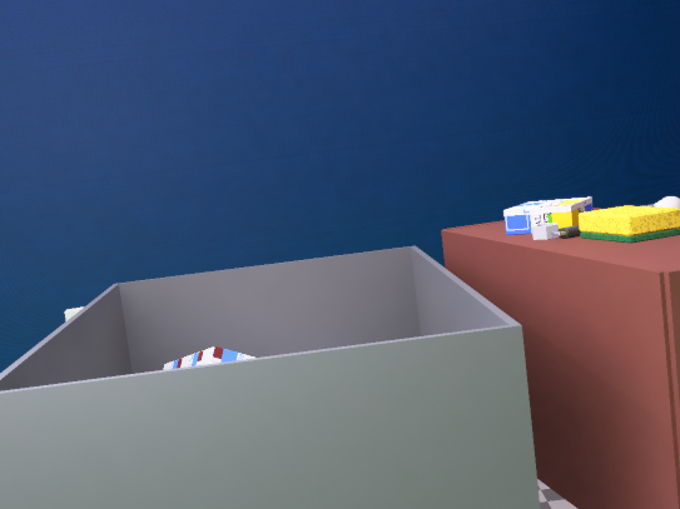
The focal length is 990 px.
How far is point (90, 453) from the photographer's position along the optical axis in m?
0.716

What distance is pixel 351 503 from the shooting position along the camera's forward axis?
28.78 inches

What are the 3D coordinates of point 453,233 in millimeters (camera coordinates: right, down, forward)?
(135, -25, 1177)

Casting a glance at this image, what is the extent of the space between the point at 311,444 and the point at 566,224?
17.71 inches

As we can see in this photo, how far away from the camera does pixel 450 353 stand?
72.3 centimetres

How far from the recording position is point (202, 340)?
4.297ft

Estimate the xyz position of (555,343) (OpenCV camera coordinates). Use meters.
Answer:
(0.202, 0.083, 0.930)

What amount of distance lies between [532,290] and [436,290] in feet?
0.538

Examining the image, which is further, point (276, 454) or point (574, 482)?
point (574, 482)

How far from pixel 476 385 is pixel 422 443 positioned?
58 mm

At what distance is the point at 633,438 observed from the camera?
80.4cm

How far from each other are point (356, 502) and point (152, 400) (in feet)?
0.549

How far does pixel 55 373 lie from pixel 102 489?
0.229 m

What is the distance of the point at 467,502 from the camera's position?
2.414ft

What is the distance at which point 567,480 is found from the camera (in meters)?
0.947

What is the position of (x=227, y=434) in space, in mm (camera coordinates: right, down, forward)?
(-82, 131, 720)

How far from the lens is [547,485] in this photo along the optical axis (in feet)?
3.278

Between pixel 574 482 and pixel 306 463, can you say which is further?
pixel 574 482

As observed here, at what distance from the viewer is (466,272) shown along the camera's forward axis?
1.153 metres

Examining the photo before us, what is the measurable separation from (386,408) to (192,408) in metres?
0.141
